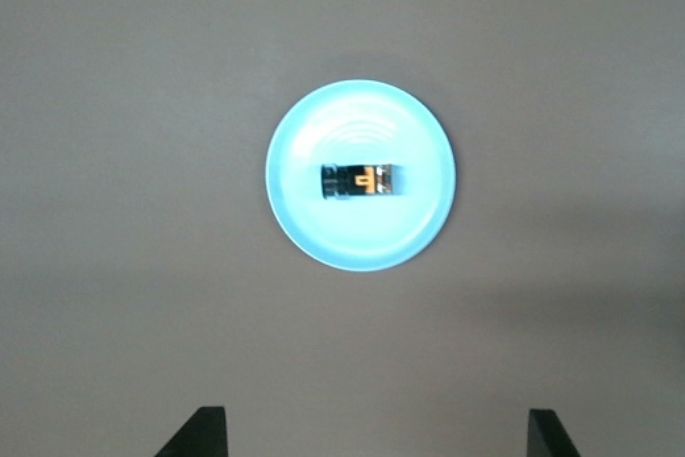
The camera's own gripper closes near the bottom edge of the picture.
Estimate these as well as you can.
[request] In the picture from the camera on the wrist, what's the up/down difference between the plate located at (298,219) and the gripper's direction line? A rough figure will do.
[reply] Up: 6 centimeters.
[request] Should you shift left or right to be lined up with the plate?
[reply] Left.
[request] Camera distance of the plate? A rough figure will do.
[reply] 52 centimeters.
